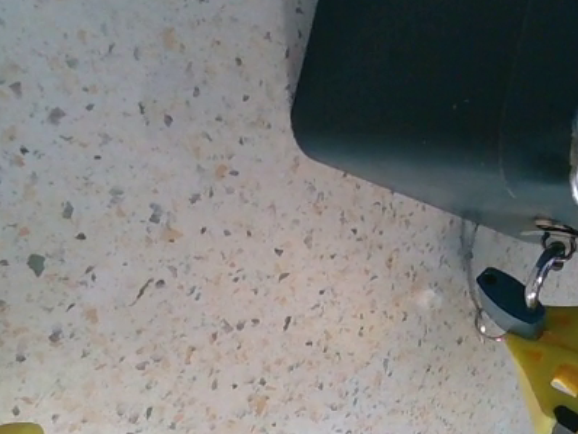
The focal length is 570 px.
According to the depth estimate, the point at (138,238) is 12.5 cm from the camera.
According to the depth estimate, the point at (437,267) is 21.1 cm from the camera.
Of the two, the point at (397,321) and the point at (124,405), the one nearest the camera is the point at (124,405).
